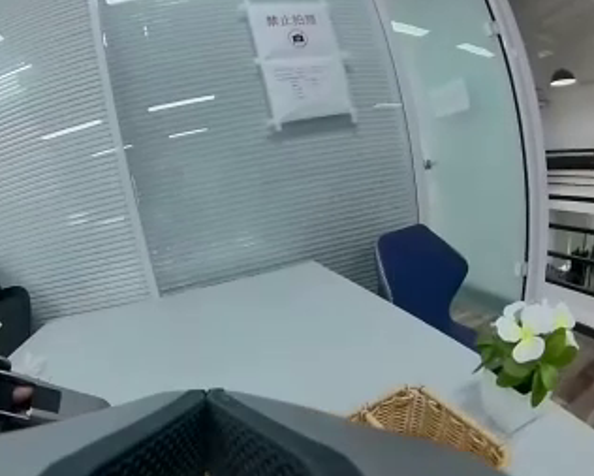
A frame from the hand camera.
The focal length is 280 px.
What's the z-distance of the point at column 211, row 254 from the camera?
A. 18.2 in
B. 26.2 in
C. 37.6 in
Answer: C
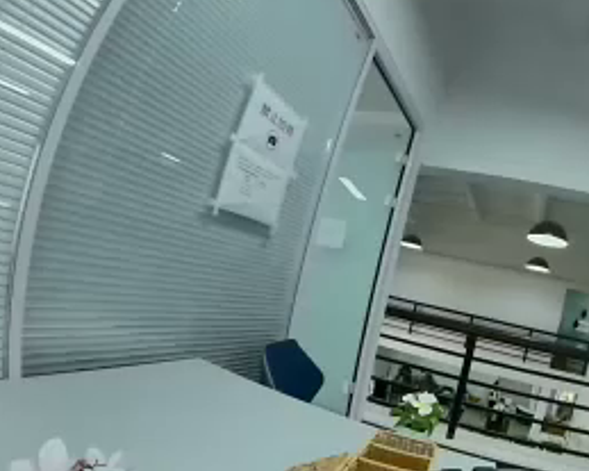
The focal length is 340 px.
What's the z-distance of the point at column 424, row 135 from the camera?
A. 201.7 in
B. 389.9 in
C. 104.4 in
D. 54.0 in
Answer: C
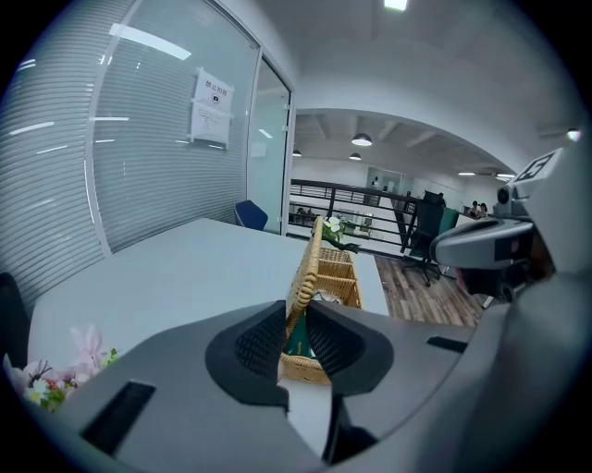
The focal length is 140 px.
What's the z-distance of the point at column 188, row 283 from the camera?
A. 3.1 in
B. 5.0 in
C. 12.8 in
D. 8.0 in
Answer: C
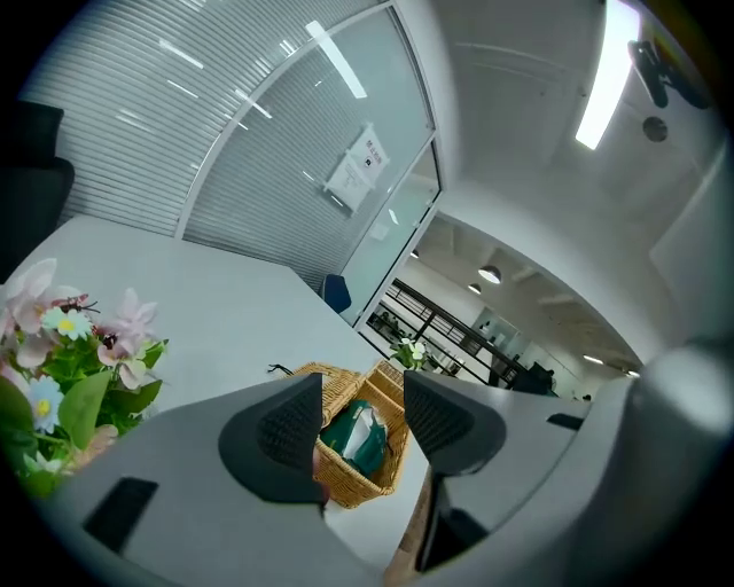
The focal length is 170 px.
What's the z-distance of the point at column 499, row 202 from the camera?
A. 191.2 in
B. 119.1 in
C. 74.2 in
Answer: C
